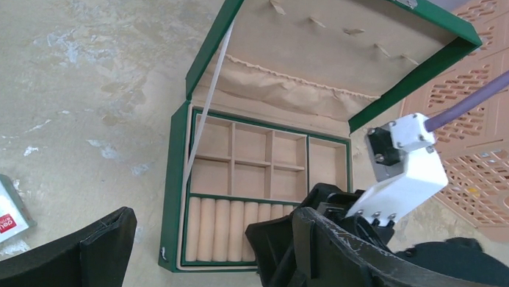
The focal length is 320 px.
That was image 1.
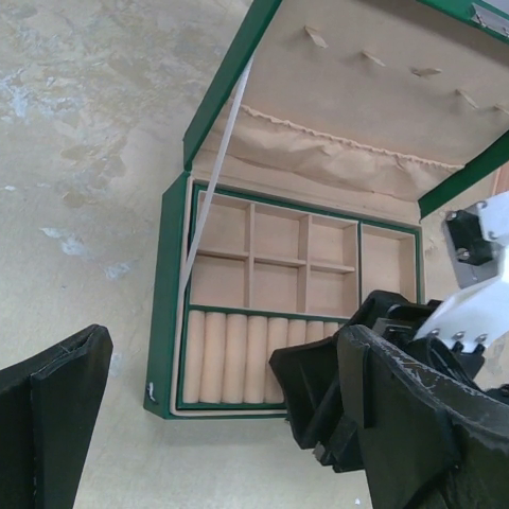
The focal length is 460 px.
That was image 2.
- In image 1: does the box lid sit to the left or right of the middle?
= right
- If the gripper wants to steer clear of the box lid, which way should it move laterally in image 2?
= left
